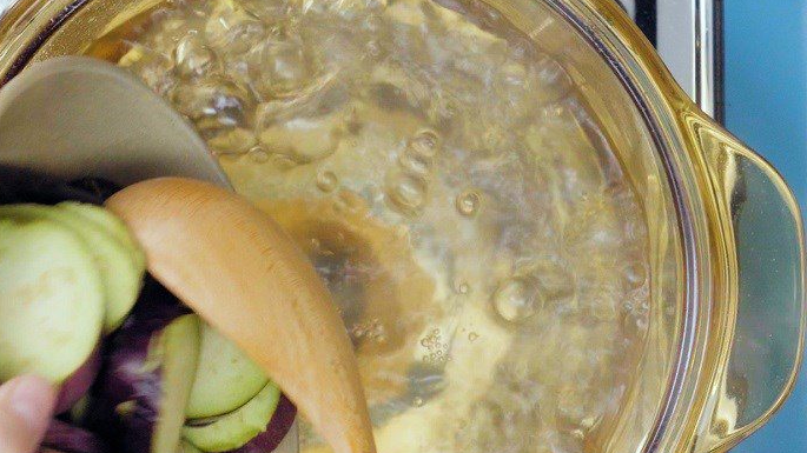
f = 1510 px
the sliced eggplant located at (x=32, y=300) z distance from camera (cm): 37.4
